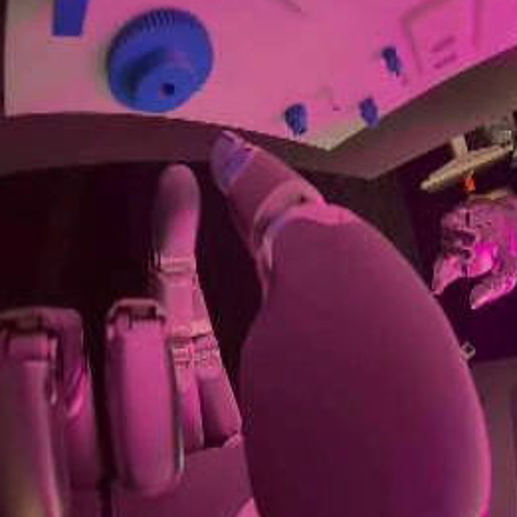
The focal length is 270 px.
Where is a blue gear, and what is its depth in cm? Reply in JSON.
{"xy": [157, 62], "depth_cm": 11.2}
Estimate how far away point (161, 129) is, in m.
0.206
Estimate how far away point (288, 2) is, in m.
0.119
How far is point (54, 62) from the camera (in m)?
0.098
